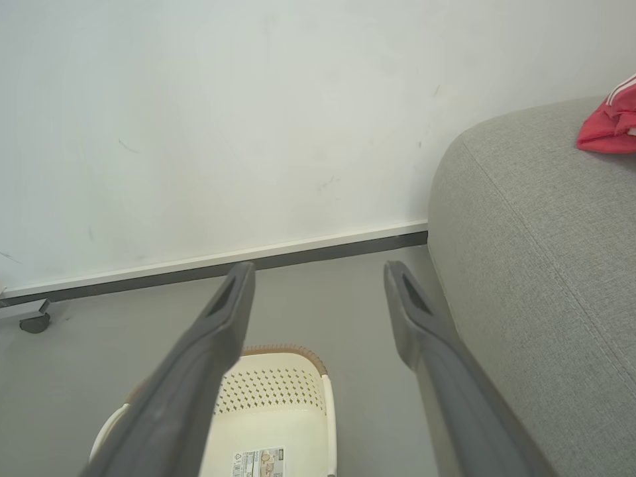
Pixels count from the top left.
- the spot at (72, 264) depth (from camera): 81.0 cm
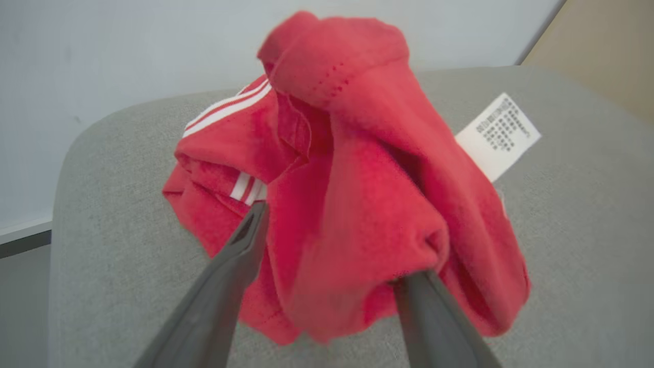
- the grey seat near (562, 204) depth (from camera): 27.3 cm
